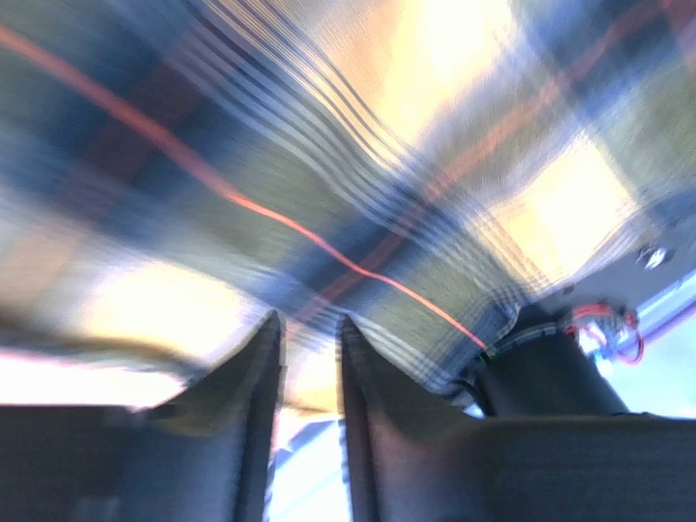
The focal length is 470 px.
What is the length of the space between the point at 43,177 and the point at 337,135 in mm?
91

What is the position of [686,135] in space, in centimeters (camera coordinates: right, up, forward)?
(14.1, 5.2, 20.6)

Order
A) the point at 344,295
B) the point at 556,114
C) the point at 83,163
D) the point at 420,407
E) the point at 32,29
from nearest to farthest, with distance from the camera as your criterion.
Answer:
the point at 420,407 < the point at 32,29 < the point at 83,163 < the point at 556,114 < the point at 344,295

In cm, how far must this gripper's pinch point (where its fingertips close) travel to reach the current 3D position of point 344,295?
6.8

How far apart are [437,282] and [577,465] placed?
0.196m

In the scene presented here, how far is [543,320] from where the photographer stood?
0.853ft

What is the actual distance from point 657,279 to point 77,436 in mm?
322

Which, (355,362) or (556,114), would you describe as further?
(556,114)

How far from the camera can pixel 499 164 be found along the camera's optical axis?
0.187 m

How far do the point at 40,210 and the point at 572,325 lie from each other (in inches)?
10.58

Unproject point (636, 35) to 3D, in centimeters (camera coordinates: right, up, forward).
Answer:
(9.5, 7.5, 16.3)

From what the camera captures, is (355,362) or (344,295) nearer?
(355,362)

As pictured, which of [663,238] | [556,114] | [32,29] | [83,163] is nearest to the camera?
[32,29]

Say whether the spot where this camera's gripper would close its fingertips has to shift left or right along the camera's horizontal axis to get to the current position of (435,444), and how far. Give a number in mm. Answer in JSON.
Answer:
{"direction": "right", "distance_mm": 23}

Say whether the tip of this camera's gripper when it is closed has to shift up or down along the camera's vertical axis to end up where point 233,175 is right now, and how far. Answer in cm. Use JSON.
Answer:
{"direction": "up", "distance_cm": 4.8}

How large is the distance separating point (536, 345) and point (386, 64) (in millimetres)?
175

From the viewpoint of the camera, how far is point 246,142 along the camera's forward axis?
0.146m

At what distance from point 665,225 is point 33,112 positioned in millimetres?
272

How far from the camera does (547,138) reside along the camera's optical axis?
0.184 m

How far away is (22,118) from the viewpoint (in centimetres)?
11.8

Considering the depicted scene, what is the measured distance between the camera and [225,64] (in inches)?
5.02

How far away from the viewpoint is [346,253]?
0.642ft

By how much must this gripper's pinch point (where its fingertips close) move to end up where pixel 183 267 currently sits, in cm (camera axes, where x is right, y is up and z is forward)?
(-5.0, 1.8, 2.6)

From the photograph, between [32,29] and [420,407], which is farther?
[32,29]

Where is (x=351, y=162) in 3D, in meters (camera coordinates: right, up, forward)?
(0.001, 0.034, 0.165)

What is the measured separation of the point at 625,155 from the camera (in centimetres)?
20.4

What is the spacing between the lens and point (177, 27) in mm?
117
